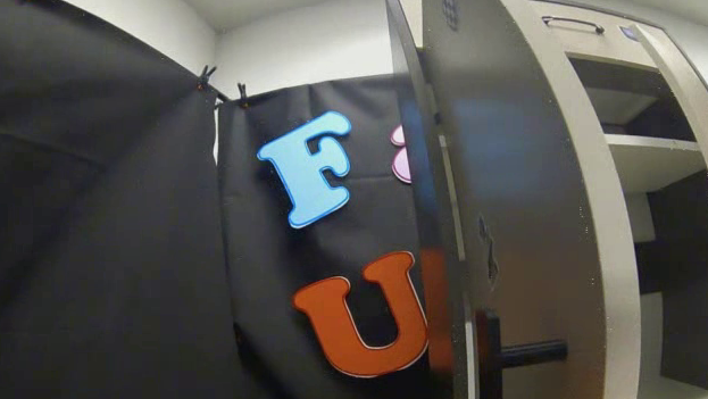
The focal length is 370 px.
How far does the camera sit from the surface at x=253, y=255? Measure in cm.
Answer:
Approximately 94.1 cm
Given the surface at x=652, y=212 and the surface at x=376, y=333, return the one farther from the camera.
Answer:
The surface at x=376, y=333
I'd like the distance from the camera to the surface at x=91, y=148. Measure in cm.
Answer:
Approximately 55.1 cm
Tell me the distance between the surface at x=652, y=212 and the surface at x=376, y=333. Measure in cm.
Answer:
Approximately 75.4 cm
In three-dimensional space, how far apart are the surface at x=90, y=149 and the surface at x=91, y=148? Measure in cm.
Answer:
Approximately 0.4 cm
